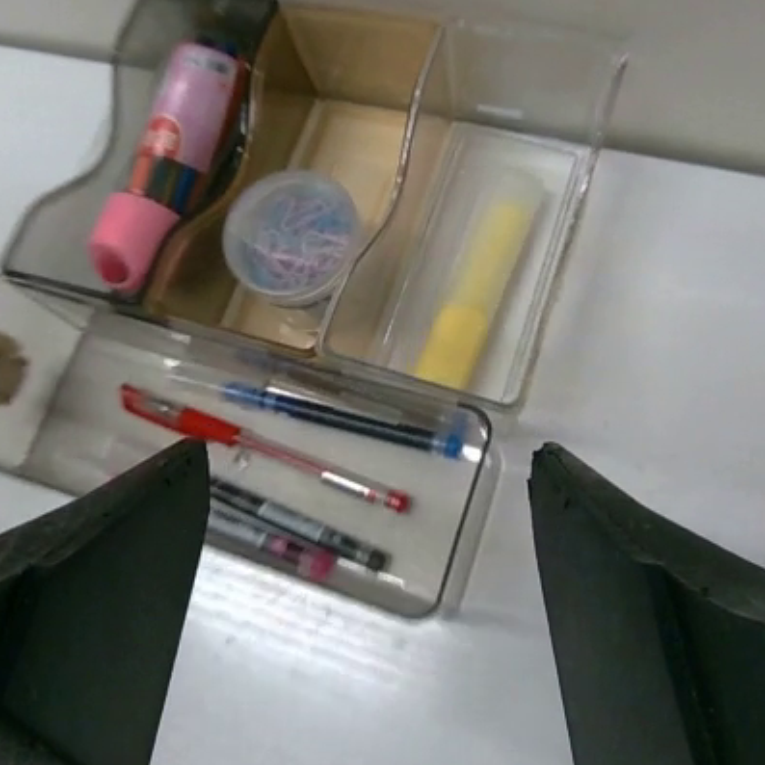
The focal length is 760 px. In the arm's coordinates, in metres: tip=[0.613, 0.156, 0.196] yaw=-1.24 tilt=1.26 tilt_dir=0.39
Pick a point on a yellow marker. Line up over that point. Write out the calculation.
Yellow marker: at (484, 270)
Where the gripper would land: (465, 567)
Gap right in the picture ≈ 0.014 m
Gap up in the picture ≈ 0.128 m
Picture right, in the arm's axes = (cos(yaw), sin(yaw)) = (cos(-1.24), sin(-1.24)) = (0.325, -0.946)
Picture up, in the arm's axes = (-sin(yaw), cos(yaw)) = (0.946, 0.325)
Move = gap right × picture right + gap up × picture up = 0.014 × (0.325, -0.946) + 0.128 × (0.946, 0.325) = (0.126, 0.028) m
Target = tip + move = (0.613, 0.156) + (0.126, 0.028) = (0.739, 0.184) m
Distance to move = √(0.126² + 0.028²) = 0.129 m
Lined up before moving (within 0.02 m)? 0.129 ≥ 0.02, so no
